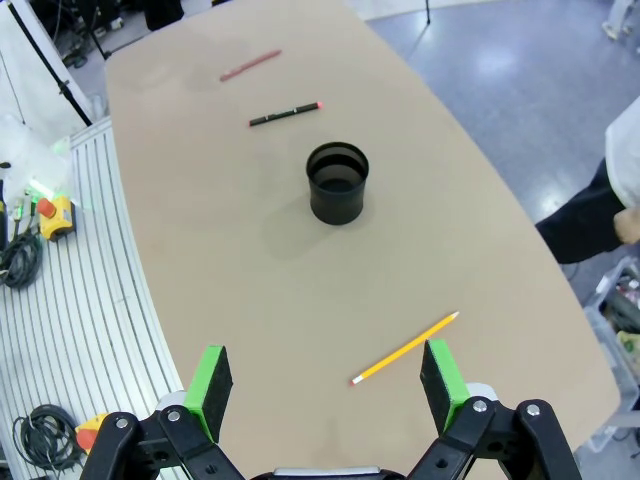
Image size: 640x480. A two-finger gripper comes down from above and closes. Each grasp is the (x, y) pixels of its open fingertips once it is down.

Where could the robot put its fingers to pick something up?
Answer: [[307, 201], [368, 199]]

